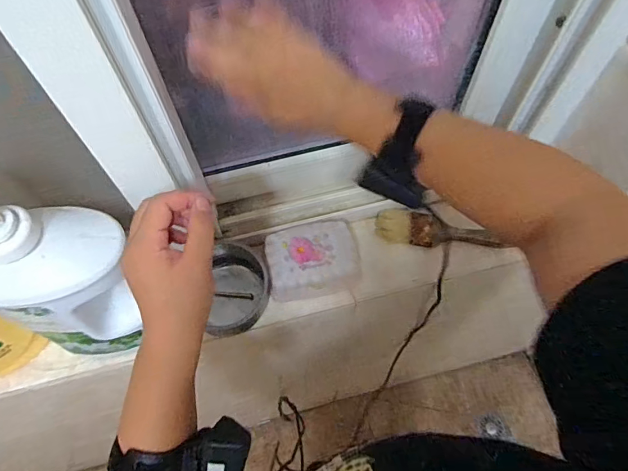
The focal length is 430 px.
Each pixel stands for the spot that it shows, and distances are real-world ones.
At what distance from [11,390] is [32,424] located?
75.7cm

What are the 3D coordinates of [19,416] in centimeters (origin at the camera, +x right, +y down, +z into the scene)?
(-72.9, 44.3, 104.8)

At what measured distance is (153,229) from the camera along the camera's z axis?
0.292 metres

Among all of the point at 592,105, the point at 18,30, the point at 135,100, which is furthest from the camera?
the point at 592,105

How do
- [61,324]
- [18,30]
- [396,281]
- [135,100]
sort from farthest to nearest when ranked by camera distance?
[396,281], [61,324], [135,100], [18,30]

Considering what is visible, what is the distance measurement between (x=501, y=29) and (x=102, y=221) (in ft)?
1.382

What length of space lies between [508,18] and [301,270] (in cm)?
33.5

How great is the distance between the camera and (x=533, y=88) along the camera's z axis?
1.556 feet

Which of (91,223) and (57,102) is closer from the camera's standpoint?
(57,102)

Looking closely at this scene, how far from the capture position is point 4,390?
488 millimetres

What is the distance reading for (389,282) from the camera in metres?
0.550

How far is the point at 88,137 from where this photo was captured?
31.9 cm

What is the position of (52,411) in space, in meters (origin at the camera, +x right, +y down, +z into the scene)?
(-0.702, 0.465, 1.141)

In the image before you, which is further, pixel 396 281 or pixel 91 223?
pixel 396 281

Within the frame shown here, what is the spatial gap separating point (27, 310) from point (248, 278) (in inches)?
9.66

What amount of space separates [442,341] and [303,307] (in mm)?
307

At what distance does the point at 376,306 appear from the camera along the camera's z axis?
0.560m

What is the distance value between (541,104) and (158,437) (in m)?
0.488

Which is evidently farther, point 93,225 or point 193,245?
point 93,225

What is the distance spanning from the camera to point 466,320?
70.3 cm

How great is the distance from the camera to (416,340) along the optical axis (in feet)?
2.506

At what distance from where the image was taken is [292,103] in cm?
40.7

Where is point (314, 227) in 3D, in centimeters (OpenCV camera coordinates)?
(-0.1, -1.1, 53.3)
